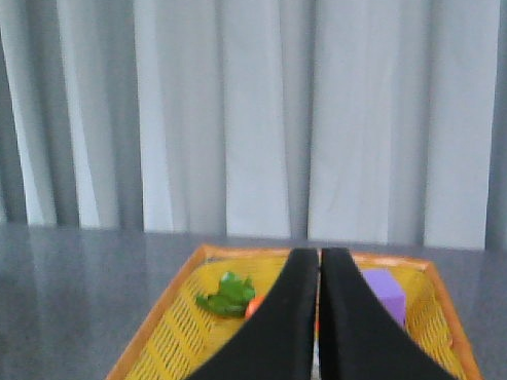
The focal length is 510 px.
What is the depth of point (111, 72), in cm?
77.0
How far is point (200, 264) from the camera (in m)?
0.579
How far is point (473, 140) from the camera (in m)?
0.739
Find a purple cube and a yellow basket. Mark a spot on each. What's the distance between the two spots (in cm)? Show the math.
Purple cube: at (385, 286), depth ≈ 54.1 cm
Yellow basket: at (179, 335), depth ≈ 48.7 cm
Difference across the image ≈ 20.7 cm
Depth difference = 54.1 - 48.7 = 5.4 cm
Straight-line distance = sqrt(difference across the image^2 + depth difference^2) = sqrt(20.7^2 + 5.4^2) = 21.4 cm
